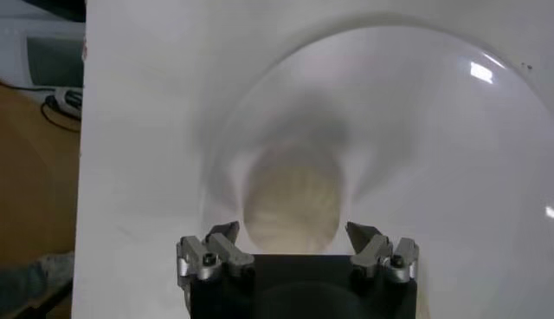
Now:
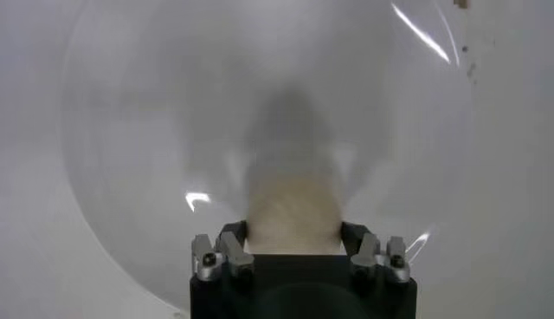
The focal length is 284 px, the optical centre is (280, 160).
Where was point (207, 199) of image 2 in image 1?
hidden
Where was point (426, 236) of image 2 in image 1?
out of view
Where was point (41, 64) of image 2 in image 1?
[187, 135]
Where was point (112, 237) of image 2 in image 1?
hidden
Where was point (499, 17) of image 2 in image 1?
out of view
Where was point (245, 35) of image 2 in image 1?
[367, 128]
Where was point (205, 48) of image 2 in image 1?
[330, 137]
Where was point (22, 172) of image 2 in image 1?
[154, 224]
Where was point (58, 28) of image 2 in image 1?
[206, 106]
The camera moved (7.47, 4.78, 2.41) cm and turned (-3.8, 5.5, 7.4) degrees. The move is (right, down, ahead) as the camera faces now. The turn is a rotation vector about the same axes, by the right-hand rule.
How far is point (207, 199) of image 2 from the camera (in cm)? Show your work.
Same point in image 1: hidden, so can't triangulate
Estimated depth ~ 24.1 cm
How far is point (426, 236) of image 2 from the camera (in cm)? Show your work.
Same point in image 1: out of view, so can't triangulate
Estimated depth ~ 26.8 cm
